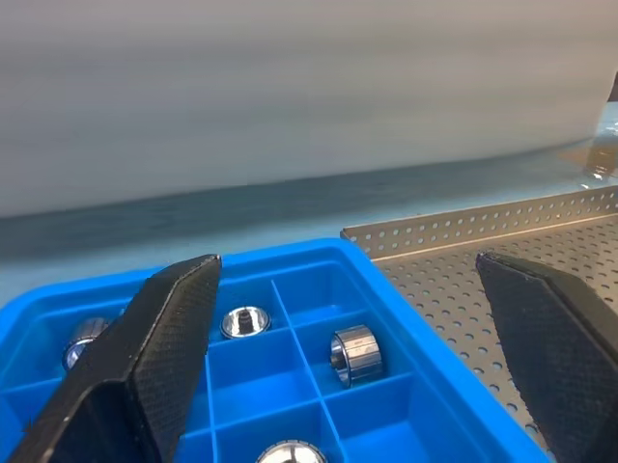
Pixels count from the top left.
In this photo, of pixel (167,322) and pixel (355,409), the more distant one is pixel (355,409).
In this photo, of pixel (170,335) and pixel (435,310), the more distant one is pixel (435,310).
In this photo, of pixel (450,248) and pixel (339,305), the more distant one is pixel (450,248).
From pixel (450,248) to pixel (339,305) it is 183mm.
The distance from the camera to pixel (602,318) is 66mm.
